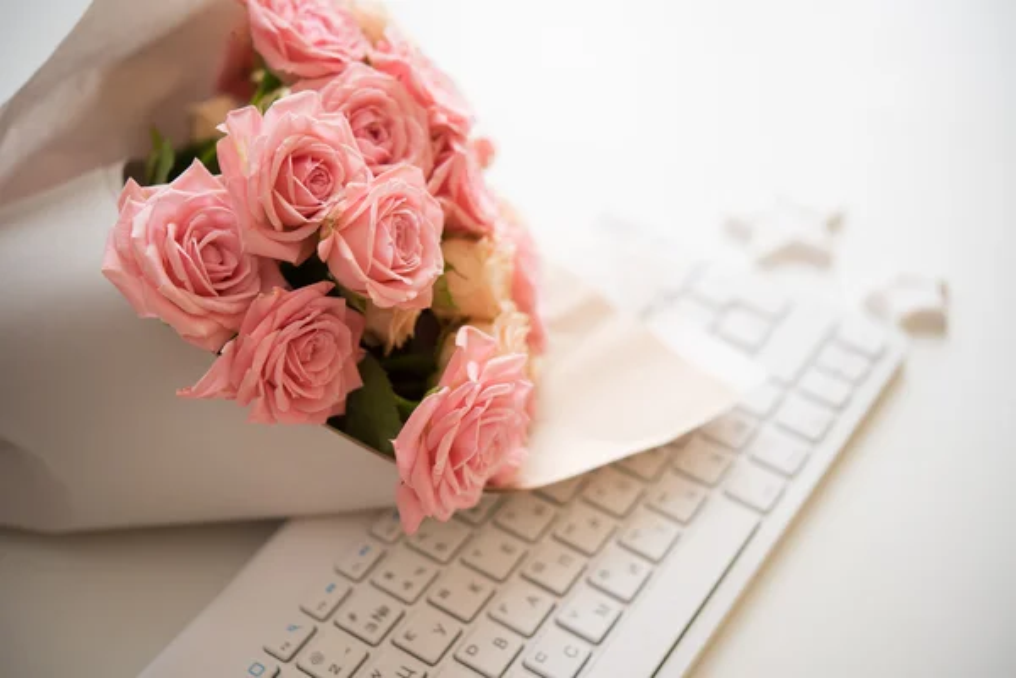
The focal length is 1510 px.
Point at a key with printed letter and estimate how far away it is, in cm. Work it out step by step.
Position in the image: (427, 634)
Edges: (393, 643), (459, 626)
Size in pixels = √((459 - 393)² + (643 - 626)²) = 68 px
Actual size ≈ 1.8 cm
Depth = focal length × actual size / size in pixels = 1510 × 1.8 / 68 = 40.0 cm
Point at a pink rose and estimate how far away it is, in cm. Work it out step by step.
Position in the image: (463, 431)
Edges: (410, 533), (502, 355)
Size in pixels = √((502 - 410)² + (533 - 355)²) = 200 px
Actual size ≈ 5.1 cm
Depth = focal length × actual size / size in pixels = 1510 × 5.1 / 200 = 38.5 cm
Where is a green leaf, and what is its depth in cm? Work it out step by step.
Position in the image: (373, 409)
Edges: (368, 353), (380, 451)
Size in pixels = √((380 - 368)² + (451 - 353)²) = 99 px
Actual size ≈ 2.6 cm
Depth = focal length × actual size / size in pixels = 1510 × 2.6 / 99 = 39.7 cm
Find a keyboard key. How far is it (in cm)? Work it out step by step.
Position in the image: (795, 343)
Edges: (771, 375), (822, 309)
Size in pixels = √((822 - 771)² + (375 - 309)²) = 83 px
Actual size ≈ 2.7 cm
Depth = focal length × actual size / size in pixels = 1510 × 2.7 / 83 = 49.1 cm
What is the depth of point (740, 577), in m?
0.427
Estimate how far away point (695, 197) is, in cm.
56.1
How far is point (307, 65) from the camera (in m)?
0.402
